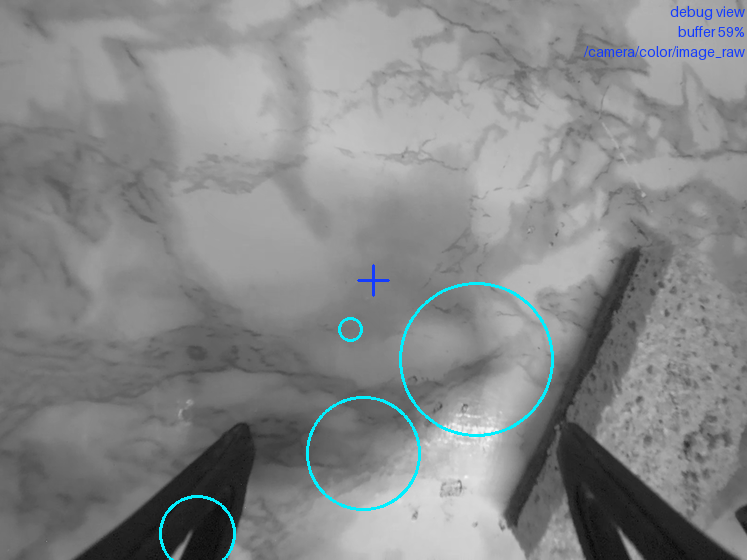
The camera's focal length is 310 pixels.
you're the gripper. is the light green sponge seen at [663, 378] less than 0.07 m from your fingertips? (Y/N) N
